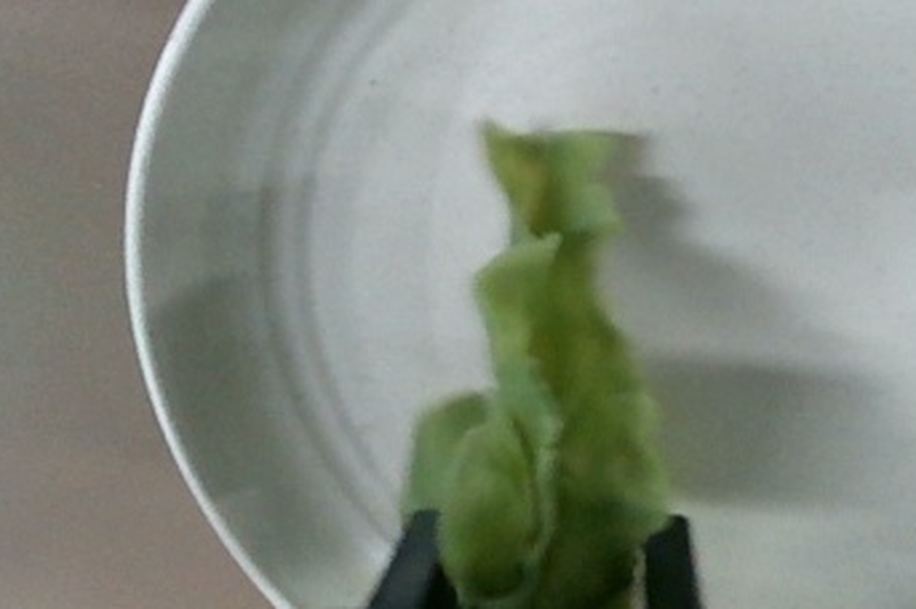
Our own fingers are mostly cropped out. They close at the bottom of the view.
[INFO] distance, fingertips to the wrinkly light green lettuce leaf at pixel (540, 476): 4 cm.
